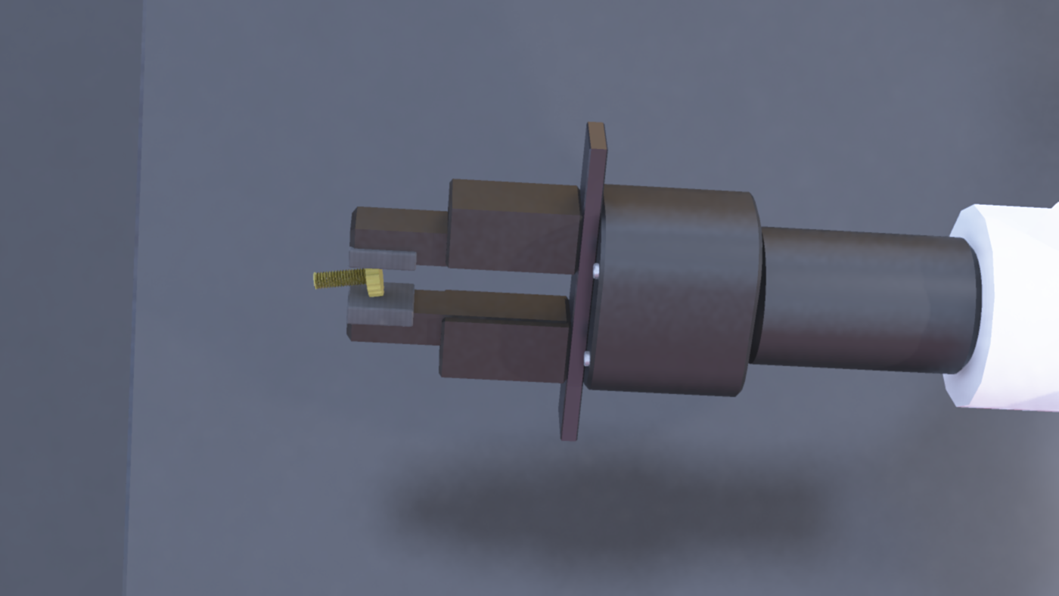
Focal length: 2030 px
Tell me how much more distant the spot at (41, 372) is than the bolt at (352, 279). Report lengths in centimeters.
With the bolt at (352, 279) set to zero depth, the spot at (41, 372) sits at 95.8 centimeters.
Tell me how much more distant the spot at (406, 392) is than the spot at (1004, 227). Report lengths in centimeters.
With the spot at (1004, 227) set to zero depth, the spot at (406, 392) sits at 17.4 centimeters.
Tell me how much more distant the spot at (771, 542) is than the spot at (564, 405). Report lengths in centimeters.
With the spot at (564, 405) set to zero depth, the spot at (771, 542) sits at 12.9 centimeters.
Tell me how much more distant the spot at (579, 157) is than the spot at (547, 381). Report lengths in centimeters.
With the spot at (547, 381) set to zero depth, the spot at (579, 157) sits at 19.0 centimeters.
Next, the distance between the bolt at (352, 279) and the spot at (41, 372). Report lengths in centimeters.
The real-world distance between the bolt at (352, 279) and the spot at (41, 372) is approximately 101.7 centimeters.
